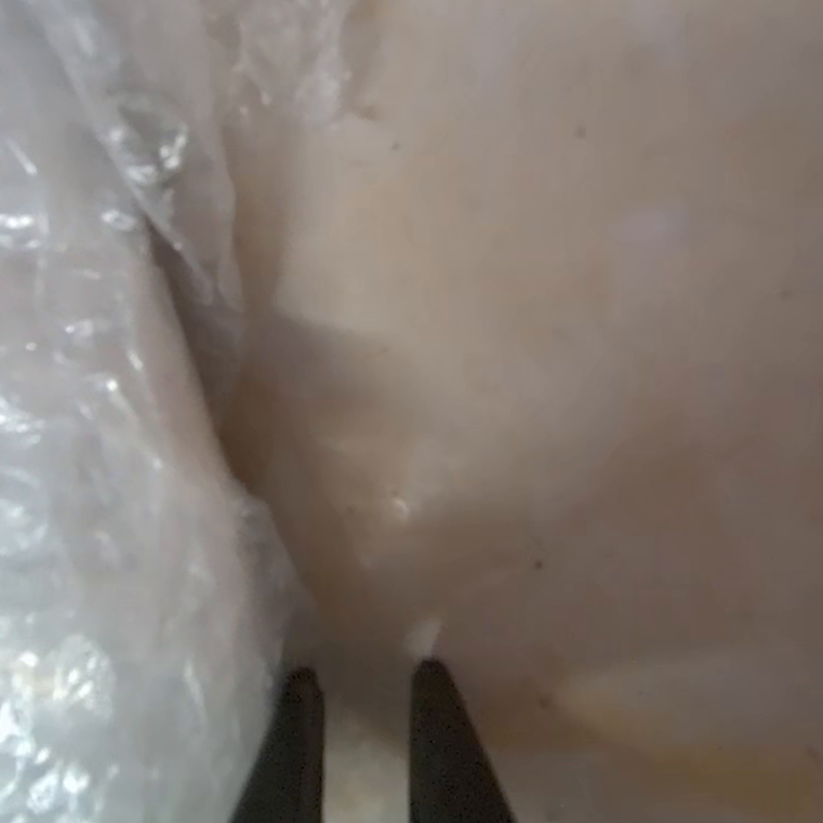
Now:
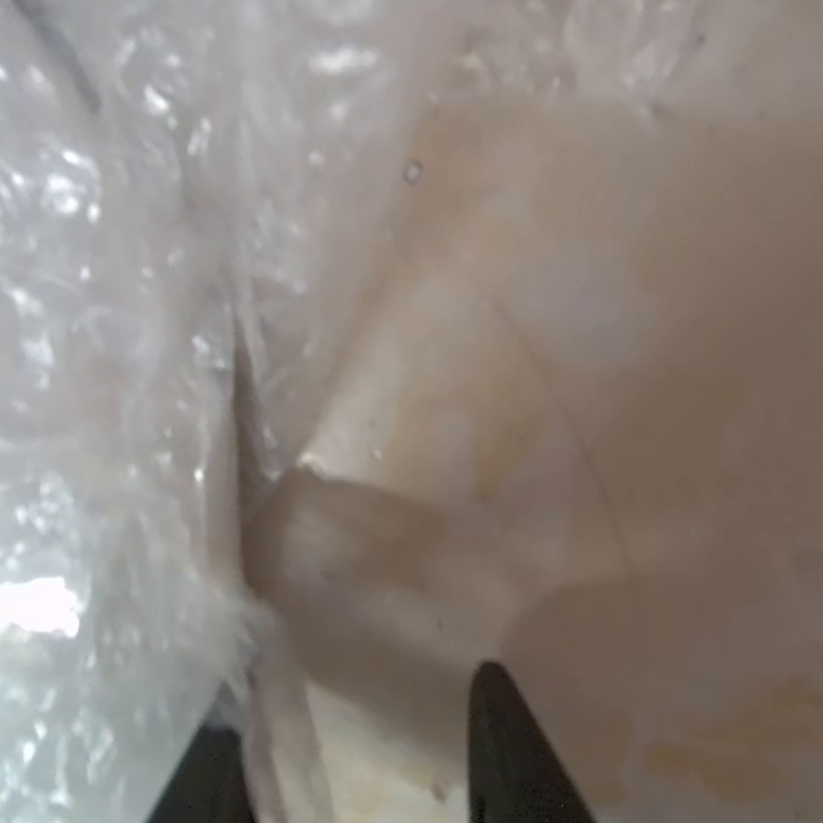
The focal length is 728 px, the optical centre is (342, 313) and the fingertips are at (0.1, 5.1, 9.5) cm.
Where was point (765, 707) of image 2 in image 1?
[502, 710]
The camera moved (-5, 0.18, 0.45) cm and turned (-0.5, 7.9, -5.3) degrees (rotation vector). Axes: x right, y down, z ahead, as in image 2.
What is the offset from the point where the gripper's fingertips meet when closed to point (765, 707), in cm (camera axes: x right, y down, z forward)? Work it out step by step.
Match in image 1: (502, 710)
Lens distortion: small
With the camera's turn undone = (502, 710) rotated by (0.5, -7.9, 5.3) degrees = (363, 703)
Parallax in x = 363 - 765 = -402 px
Pixels from centre = 363 - 342 = 21 px
Depth = (focal length × move right - pixels from centre × move ahead) / parallax = (728 × (-5) - 21 × 0.45) / (-402) = (-3640 - 9.45) / (-402) = -3649.45 / (-402) = 9.1 cm
Right of the camera ≈ 5.3 cm
Down from the camera ≈ 4.6 cm
From the fingertips = (right, down, depth) - fingertips = (5.3, 4.6, 9.1) - (0.1, 5.1, 9.5) = (5.2, -0.5, -0.4) cm
Would the fingertips close on that exact spot? no
